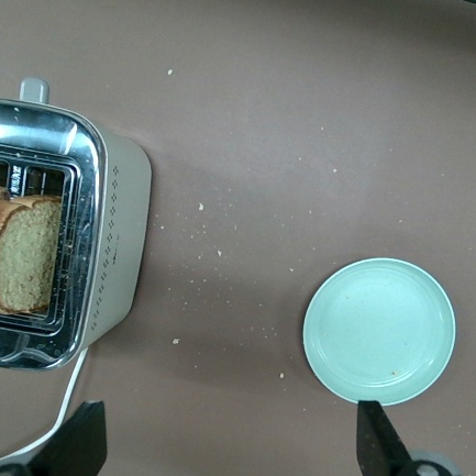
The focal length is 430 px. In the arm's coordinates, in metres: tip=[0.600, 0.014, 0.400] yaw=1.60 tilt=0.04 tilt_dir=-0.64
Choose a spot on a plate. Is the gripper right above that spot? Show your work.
Plate: at (379, 331)
Going straight down, the gripper lands at: (259, 259)
Offset right in the image: about 0.160 m
Offset up in the image: about -0.099 m
Image right, in the arm's axes = (cos(yaw), sin(yaw)) = (cos(1.60), sin(1.60)) = (-0.029, 1.000)
Image up, in the arm's axes = (-sin(yaw), cos(yaw)) = (-1.000, -0.029)
Move = offset right * image right + offset up * image up = 0.160 * (-0.029, 1.000) + (-0.099) * (-1.000, -0.029) = (0.094, 0.163) m
Target = tip + move = (0.600, 0.014) + (0.094, 0.163) = (0.694, 0.177) m
Length of the move = sqrt(0.094^2 + 0.163^2) = 0.188 m
Lined up (within 0.02 m)? 0.188 >= 0.02, so no
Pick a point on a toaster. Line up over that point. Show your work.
Toaster: at (25, 145)
Going straight down, the gripper lands at: (259, 259)
Offset right in the image: about -0.202 m
Offset up in the image: about 0.131 m
Image right, in the arm's axes = (cos(yaw), sin(yaw)) = (cos(1.60), sin(1.60)) = (-0.029, 1.000)
Image up, in the arm's axes = (-sin(yaw), cos(yaw)) = (-1.000, -0.029)
Move = offset right * image right + offset up * image up = -0.202 * (-0.029, 1.000) + 0.131 * (-1.000, -0.029) = (-0.125, -0.206) m
Target = tip + move = (0.600, 0.014) + (-0.125, -0.206) = (0.475, -0.192) m
Length of the move = sqrt((-0.125)^2 + (-0.206)^2) = 0.241 m
Already lined up (within 0.02 m)? 0.241 >= 0.02, so no
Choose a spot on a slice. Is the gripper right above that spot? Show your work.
Slice: at (18, 232)
Going straight down, the gripper lands at: (259, 259)
Offset right in the image: about -0.198 m
Offset up in the image: about 0.055 m
Image right, in the arm's axes = (cos(yaw), sin(yaw)) = (cos(1.60), sin(1.60)) = (-0.029, 1.000)
Image up, in the arm's axes = (-sin(yaw), cos(yaw)) = (-1.000, -0.029)
Move = offset right * image right + offset up * image up = -0.198 * (-0.029, 1.000) + 0.055 * (-1.000, -0.029) = (-0.049, -0.200) m
Target = tip + move = (0.600, 0.014) + (-0.049, -0.200) = (0.551, -0.186) m
Length of the move = sqrt((-0.049)^2 + (-0.200)^2) = 0.206 m
Lined up (within 0.02 m)? 0.206 >= 0.02, so no
